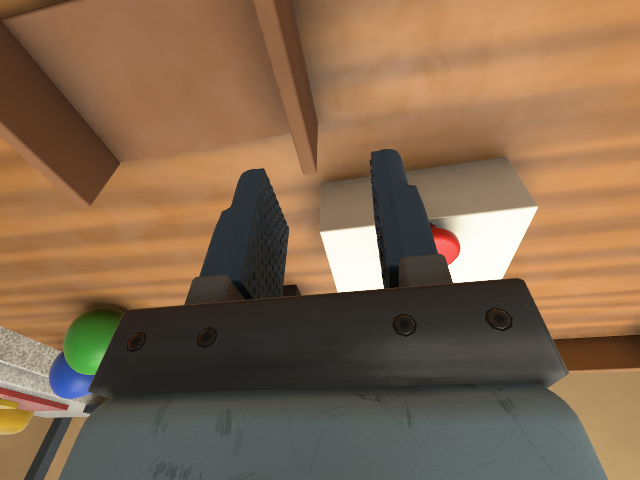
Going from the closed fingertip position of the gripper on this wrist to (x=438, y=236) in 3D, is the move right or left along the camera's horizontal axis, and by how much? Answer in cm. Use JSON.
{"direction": "right", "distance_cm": 8.4}

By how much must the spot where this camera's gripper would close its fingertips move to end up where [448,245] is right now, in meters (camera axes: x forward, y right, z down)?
(0.095, 0.094, 0.023)

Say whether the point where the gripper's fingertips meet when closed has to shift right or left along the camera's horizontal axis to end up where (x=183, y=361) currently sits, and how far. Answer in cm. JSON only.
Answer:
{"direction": "left", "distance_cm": 3.1}

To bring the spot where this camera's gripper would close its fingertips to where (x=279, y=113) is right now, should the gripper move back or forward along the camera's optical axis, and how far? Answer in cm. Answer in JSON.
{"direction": "forward", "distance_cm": 10.4}

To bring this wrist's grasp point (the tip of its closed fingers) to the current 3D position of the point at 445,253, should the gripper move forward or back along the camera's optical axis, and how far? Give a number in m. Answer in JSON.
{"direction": "forward", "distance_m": 0.103}

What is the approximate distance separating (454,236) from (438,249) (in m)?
0.015

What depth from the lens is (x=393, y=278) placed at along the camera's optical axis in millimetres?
84

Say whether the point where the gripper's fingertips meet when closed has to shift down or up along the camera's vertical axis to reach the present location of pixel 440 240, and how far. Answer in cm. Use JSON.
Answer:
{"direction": "down", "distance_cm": 1.9}

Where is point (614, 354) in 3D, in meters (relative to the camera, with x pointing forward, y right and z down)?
(0.556, 0.540, 0.210)

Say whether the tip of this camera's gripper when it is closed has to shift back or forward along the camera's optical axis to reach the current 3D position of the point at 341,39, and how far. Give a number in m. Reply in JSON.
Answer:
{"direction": "forward", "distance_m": 0.072}

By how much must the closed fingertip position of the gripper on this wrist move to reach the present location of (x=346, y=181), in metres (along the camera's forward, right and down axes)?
(0.160, 0.023, -0.037)

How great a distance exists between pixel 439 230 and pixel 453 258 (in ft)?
0.102

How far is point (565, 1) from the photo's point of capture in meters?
0.185

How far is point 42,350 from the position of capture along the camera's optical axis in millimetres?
1146

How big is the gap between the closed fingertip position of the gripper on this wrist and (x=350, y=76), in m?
0.136

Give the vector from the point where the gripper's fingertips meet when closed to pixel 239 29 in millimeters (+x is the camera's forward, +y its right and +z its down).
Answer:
(62, -53, -114)

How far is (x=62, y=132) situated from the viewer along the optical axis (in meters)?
0.220

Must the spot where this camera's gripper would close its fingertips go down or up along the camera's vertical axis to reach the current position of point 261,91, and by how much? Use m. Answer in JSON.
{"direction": "up", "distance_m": 0.090}

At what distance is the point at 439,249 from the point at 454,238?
0.044 ft

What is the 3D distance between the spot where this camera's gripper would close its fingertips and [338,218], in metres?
0.132
